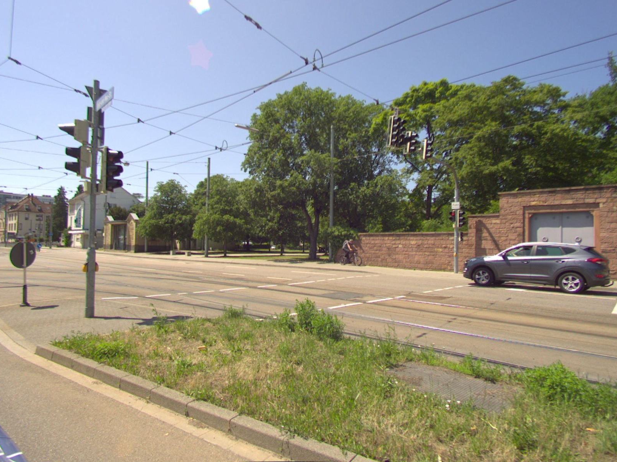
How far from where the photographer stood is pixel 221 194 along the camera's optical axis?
40515 millimetres

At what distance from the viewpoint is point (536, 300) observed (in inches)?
451

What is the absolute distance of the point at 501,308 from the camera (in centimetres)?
996

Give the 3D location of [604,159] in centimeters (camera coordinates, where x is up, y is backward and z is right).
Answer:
(410, -2374, 1745)

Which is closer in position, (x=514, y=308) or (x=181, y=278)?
(x=514, y=308)

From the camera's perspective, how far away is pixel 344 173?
3033cm

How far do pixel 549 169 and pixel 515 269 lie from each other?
13392 mm

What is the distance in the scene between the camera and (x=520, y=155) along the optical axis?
22.8 meters

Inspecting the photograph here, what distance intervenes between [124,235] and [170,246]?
10341 millimetres

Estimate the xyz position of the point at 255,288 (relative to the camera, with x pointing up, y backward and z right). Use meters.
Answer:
(-2.03, -13.80, -1.93)

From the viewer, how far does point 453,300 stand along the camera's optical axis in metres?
11.4

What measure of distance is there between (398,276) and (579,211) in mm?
8248

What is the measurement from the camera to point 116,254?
55338mm

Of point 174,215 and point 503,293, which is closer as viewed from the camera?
point 503,293

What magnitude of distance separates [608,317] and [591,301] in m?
2.87

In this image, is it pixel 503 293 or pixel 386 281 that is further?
pixel 386 281

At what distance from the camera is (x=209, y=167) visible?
40.5m

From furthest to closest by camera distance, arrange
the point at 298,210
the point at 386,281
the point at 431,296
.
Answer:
1. the point at 298,210
2. the point at 386,281
3. the point at 431,296

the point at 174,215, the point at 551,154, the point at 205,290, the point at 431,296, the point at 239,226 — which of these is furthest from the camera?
the point at 174,215

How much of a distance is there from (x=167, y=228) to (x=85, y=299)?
37.6 metres

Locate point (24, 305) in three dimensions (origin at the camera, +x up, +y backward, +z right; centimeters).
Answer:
(-180, -920, -705)

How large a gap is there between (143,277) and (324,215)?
17.0m

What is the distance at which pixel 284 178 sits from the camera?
28915 millimetres
